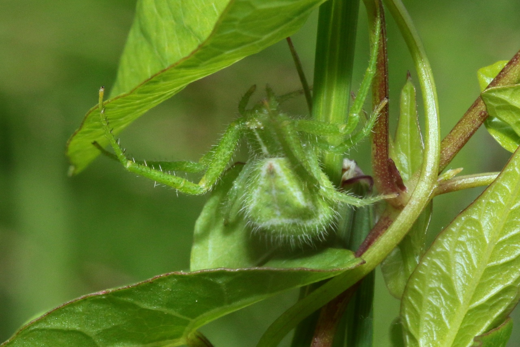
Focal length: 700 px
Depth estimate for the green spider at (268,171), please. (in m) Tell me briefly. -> Estimated at 0.040 metres.
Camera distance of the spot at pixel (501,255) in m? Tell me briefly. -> About 0.035 metres.
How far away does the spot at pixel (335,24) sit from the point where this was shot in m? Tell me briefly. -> 0.036 metres from the camera.
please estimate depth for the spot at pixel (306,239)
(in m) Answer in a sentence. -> That's 0.042 metres.
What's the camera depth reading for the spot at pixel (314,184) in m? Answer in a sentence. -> It's about 0.040 metres away.
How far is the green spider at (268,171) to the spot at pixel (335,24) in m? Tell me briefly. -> Approximately 0.009 metres.
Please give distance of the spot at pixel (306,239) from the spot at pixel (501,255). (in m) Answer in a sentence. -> I get 0.012 metres.
